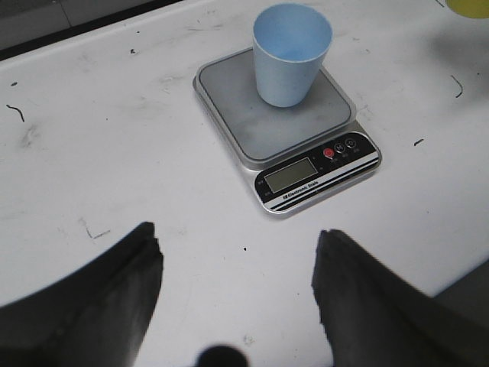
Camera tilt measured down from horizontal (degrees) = 64
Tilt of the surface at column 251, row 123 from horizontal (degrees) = 2
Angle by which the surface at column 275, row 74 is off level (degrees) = 81
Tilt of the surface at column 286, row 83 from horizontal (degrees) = 80
